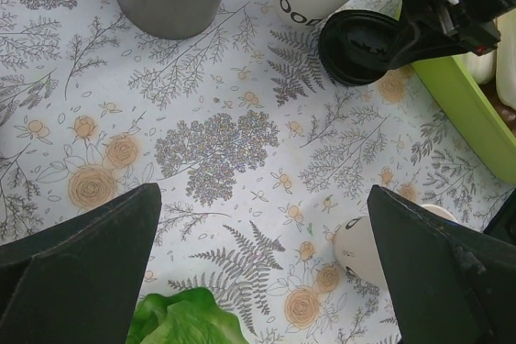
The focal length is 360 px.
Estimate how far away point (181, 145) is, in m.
0.35
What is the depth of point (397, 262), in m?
0.12
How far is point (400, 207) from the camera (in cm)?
11.7
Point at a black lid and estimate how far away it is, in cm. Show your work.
Pixel: (357, 38)
Endpoints: (344, 83), (365, 11)
Size in the image = sqrt((365 - 344)^2 + (83 - 11)^2) = 75 px
Real size: about 8.8 cm
Distance = focal length * real size / size in the image = 360 * 8.8 / 75 = 42.2 cm
